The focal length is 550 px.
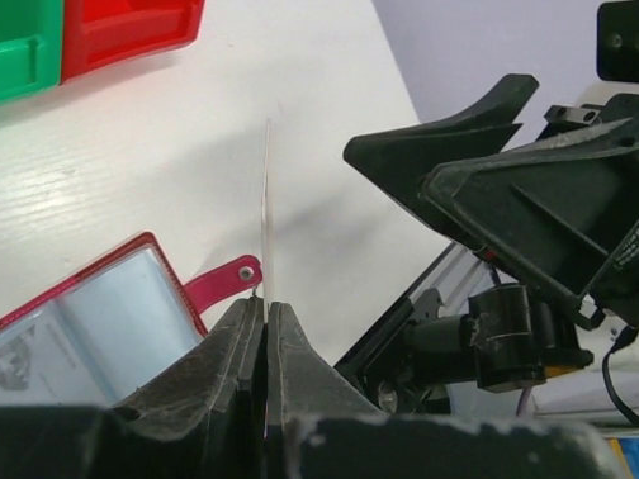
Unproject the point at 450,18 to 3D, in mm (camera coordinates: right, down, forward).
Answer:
(165, -281, 714)

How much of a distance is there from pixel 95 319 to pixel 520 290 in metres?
0.334

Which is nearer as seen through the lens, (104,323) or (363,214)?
(104,323)

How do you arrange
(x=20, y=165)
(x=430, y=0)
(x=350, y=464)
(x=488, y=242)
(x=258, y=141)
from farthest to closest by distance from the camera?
(x=430, y=0) → (x=258, y=141) → (x=20, y=165) → (x=488, y=242) → (x=350, y=464)

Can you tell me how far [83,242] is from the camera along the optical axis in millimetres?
288

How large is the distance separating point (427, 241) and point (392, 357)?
198 millimetres

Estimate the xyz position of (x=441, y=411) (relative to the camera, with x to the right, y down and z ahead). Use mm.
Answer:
(120, 170, 547)

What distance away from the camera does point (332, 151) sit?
1.745ft

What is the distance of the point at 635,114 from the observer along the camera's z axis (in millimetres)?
231

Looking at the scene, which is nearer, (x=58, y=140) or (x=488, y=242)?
(x=488, y=242)

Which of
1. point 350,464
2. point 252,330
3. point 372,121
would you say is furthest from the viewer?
point 372,121

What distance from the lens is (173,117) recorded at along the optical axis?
0.369 m

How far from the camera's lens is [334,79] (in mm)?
571

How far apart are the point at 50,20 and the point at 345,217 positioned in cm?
32.0

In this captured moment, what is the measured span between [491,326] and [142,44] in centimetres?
33.7

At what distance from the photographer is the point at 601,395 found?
2.476ft

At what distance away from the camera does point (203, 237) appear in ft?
1.189

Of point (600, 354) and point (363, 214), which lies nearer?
point (600, 354)

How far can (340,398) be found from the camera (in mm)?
81

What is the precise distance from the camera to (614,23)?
0.290m

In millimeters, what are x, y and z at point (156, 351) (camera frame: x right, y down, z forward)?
(-90, 62, 298)

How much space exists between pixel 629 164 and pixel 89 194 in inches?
10.32

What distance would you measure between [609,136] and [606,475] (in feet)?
0.734
